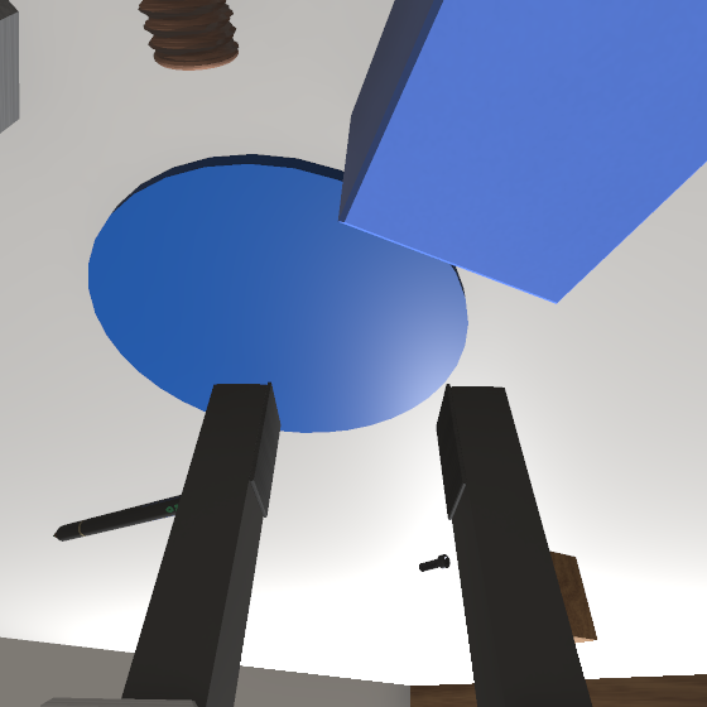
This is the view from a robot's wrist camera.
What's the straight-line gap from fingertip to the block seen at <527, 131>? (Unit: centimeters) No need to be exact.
9 centimeters from the fingertips.
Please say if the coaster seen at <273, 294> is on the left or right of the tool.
Left for the coaster seen at <273, 294>.
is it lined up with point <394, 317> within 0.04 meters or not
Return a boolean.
true
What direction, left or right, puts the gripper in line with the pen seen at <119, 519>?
Should be left.
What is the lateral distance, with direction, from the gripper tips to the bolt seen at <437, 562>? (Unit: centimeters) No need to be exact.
5 centimeters to the right, roughly.
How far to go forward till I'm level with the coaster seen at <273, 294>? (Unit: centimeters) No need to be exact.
Roughly 1 centimeter ahead of the tips.
